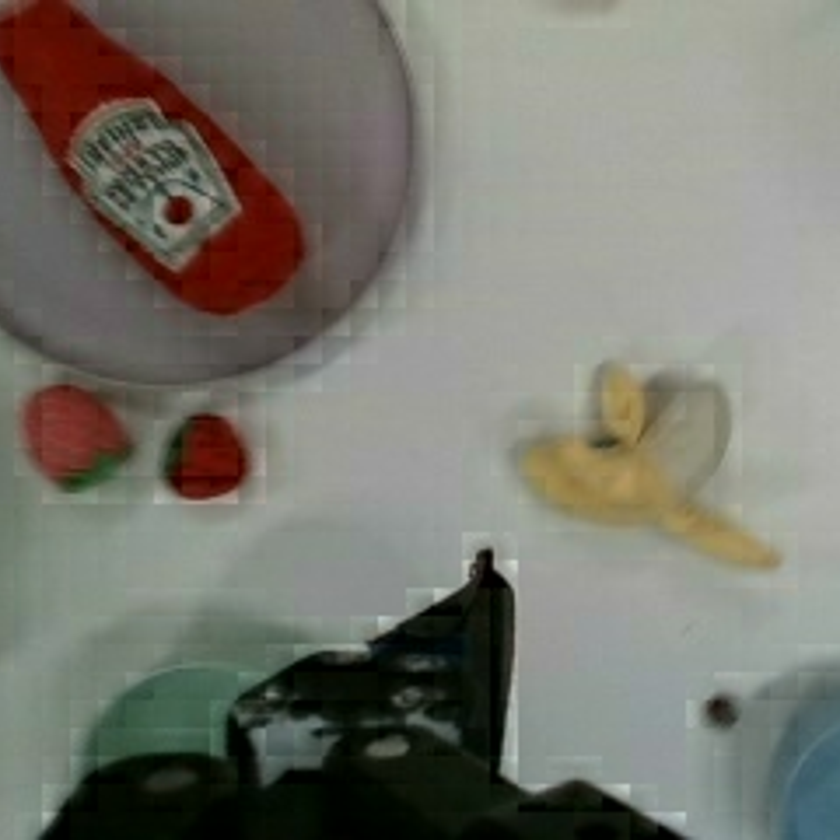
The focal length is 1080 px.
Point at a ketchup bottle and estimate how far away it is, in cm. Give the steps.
Location: (173, 187)
Edges: (88, 201), (187, 102)
Size in the image = √((187 - 88)² + (201 - 102)²) = 140 px
Real size ≈ 6.2 cm
Distance = focal length × real size / size in the image = 1080 × 6.2 / 140 = 47.8 cm
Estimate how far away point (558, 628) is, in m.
0.511
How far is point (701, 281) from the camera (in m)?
0.519
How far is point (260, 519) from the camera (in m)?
0.514
